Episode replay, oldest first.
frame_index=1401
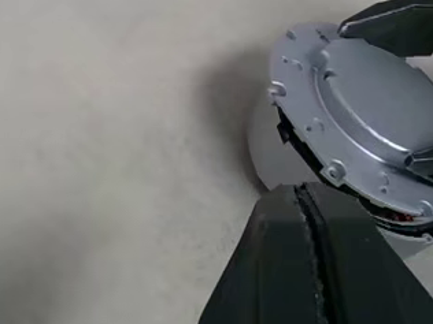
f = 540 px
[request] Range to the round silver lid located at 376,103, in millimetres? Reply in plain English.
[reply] From the viewpoint of this photo, the round silver lid located at 376,103 is 188 mm away.
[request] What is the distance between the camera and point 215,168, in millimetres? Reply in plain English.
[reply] From the lens, point 215,168 is about 210 mm away.
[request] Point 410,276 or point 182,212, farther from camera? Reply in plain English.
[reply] In this photo, of point 410,276 and point 182,212, the more distant one is point 182,212.
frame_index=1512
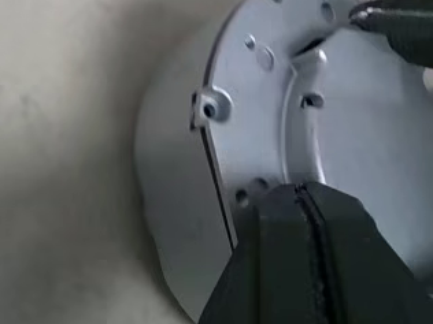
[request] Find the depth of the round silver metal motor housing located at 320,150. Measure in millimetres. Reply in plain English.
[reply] The distance between the camera and the round silver metal motor housing located at 320,150 comes out to 111 mm.
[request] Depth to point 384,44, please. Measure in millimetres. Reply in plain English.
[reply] The estimated depth of point 384,44 from the camera is 137 mm.
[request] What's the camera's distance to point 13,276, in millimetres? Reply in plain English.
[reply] Seen from the camera, point 13,276 lies at a depth of 110 mm.
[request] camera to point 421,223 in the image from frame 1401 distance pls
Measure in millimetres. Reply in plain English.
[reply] From where the picture was taken, point 421,223 in the image from frame 1401 is about 178 mm away.
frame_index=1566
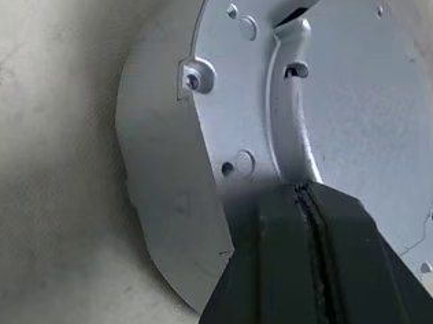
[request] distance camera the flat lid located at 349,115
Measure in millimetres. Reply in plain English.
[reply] Looking through the camera, the flat lid located at 349,115 is about 122 mm away.
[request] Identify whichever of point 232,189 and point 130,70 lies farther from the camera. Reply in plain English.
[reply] From the camera's viewpoint, the farther of point 232,189 and point 130,70 is point 130,70.
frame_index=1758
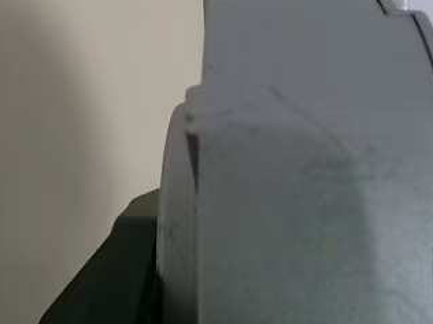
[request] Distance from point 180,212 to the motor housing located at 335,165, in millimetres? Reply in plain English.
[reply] The distance from the motor housing located at 335,165 to point 180,212 is 19 mm.
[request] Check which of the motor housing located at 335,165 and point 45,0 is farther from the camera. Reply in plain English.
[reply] Looking at the motor housing located at 335,165 and point 45,0, the one further back is point 45,0.
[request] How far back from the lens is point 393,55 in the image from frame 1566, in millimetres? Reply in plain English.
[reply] In camera coordinates, point 393,55 in the image from frame 1566 has a depth of 142 mm.
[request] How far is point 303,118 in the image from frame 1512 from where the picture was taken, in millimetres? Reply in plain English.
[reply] Relative to the camera, point 303,118 in the image from frame 1512 sits at a depth of 113 mm.
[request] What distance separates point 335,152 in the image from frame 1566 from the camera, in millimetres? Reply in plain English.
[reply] As far as I can tell, point 335,152 in the image from frame 1566 is 116 mm from the camera.
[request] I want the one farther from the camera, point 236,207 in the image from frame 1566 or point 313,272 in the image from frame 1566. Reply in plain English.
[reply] Between point 236,207 in the image from frame 1566 and point 313,272 in the image from frame 1566, the greater distance from the camera belongs to point 236,207 in the image from frame 1566.
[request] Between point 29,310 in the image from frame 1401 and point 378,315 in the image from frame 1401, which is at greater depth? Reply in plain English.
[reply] Between point 29,310 in the image from frame 1401 and point 378,315 in the image from frame 1401, the object deeper in the scene is point 29,310 in the image from frame 1401.
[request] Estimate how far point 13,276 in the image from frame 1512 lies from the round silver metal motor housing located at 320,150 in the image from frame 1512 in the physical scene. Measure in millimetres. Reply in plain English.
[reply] Measured in 3D, the distance from the round silver metal motor housing located at 320,150 in the image from frame 1512 to point 13,276 in the image from frame 1512 is 67 mm.
